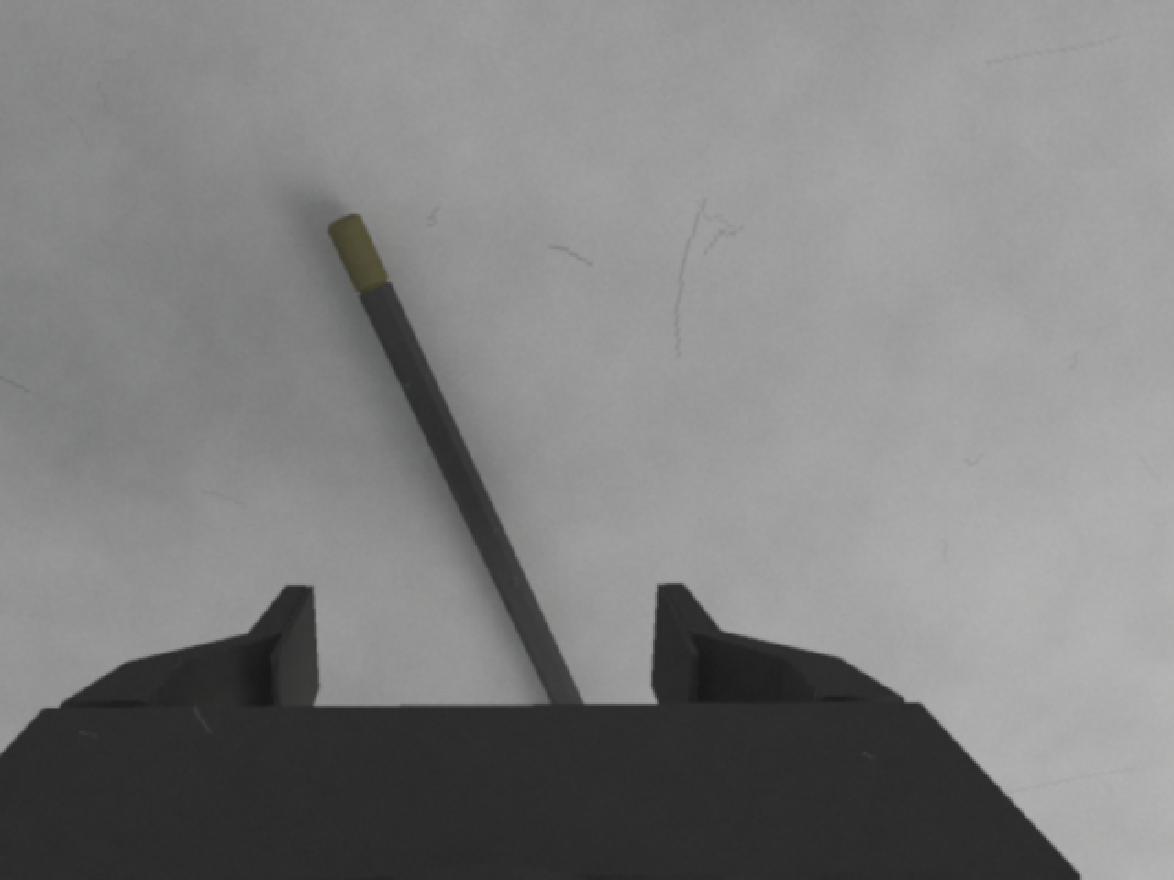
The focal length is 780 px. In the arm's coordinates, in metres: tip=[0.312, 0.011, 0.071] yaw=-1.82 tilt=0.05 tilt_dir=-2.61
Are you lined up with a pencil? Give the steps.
Pencil: pixel (450, 453)
Spot straight below the gripper: (481, 570)
Gap right in the image ≈ -0.007 m
Gap up in the image ≈ 0.031 m
Image right, in the arm's axes = (cos(yaw), sin(yaw)) = (cos(-1.82), sin(-1.82)) = (-0.247, -0.969)
Image up, in the arm's axes = (-sin(yaw), cos(yaw)) = (0.969, -0.247)
Move = gap right * image right + gap up * image up = -0.007 * (-0.247, -0.969) + 0.031 * (0.969, -0.247) = (0.032, -0.001) m
Target = tip + move = (0.312, 0.011) + (0.032, -0.001) = (0.344, 0.010) m
Distance to move = sqrt(0.032^2 + (-0.001)^2) = 0.032 m
Lined up (within 0.02 m)? 0.032 >= 0.02, so no
